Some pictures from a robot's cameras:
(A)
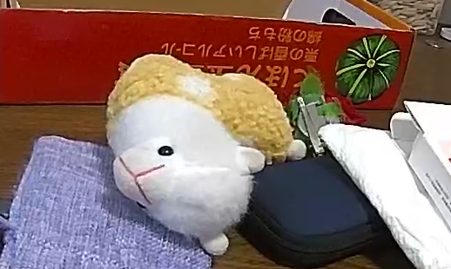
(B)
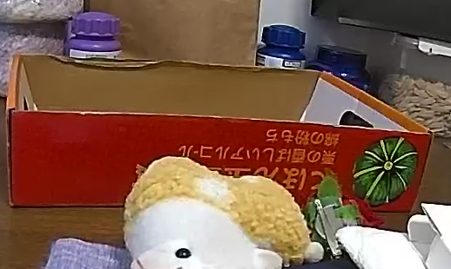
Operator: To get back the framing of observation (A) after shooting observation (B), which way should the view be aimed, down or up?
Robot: Down.
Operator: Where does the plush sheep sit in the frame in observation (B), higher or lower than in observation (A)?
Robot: Lower.
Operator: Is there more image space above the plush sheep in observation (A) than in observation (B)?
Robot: No.
